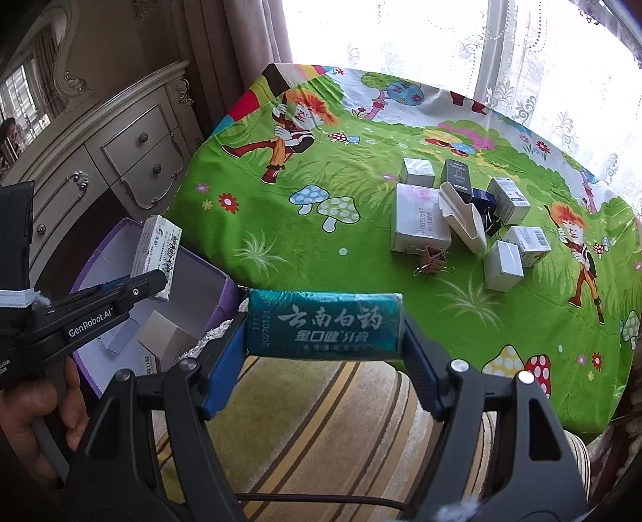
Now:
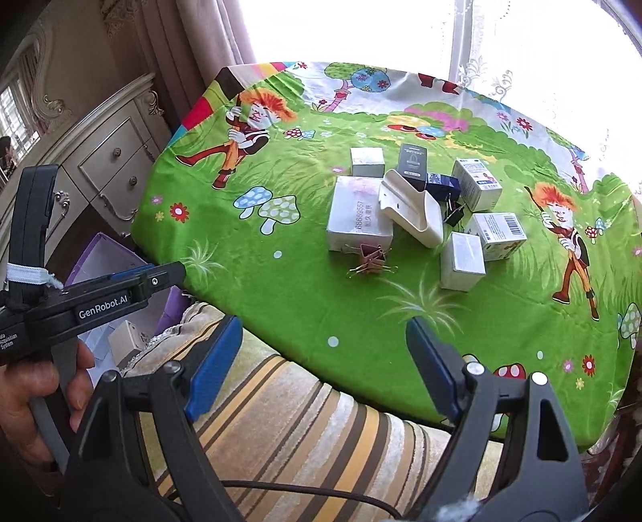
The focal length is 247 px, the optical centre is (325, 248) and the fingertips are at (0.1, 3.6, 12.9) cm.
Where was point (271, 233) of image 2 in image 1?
[333, 231]
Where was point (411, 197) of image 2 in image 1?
[460, 208]
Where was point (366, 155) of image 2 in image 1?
[419, 166]
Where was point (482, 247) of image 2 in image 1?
[520, 255]
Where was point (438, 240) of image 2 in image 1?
[483, 247]
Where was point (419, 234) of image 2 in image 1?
[469, 241]
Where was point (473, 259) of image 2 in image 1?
[514, 265]
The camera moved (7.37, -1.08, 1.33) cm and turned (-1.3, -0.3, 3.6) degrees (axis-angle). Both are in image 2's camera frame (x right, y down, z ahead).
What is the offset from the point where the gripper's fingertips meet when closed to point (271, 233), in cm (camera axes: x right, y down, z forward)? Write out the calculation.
Match in image 1: (333, 231)
Lens distortion: small
With the camera's turn undone = (333, 231) rotated by (1.3, 0.3, -3.6) degrees = (333, 225)
Shift in x = 333 − 271 = 62 px
Pixels from centre = 333 − 325 = 8 px
Depth = (focal length × move right − pixels from centre × move ahead) / shift = (247 × 7.37 − 8 × 1.33) / 62 = (1820.39 − 10.64) / 62 = 1809.75 / 62 = 29.2 cm
Right of the camera = (x − centre x) × depth / focal length = (271 − 325) × 29.2 / 247 = -6.4 cm
Down from the camera = (y − centre y) × depth / focal length = (233 − 248) × 29.2 / 247 = -1.8 cm
From the fingertips = (right, down, depth) − fingertips = (-6.4, -1.8, 29.2) − (0.1, 3.6, 12.9) = (-6.5, -5.4, 16.3) cm
Is that point where the fingertips would close? no
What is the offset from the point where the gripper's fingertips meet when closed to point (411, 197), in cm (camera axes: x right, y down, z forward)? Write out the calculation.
Match in image 1: (460, 208)
Lens distortion: too large to triangulate
Estimated depth ≈ 27.1 cm
Right of the camera ≈ 10.1 cm
Down from the camera ≈ -6.0 cm
From the fingertips = (right, down, depth) − fingertips = (10.1, -6.0, 27.1) − (0.1, 3.6, 12.9) = (10.0, -9.6, 14.2) cm
Is that point where the fingertips would close? no
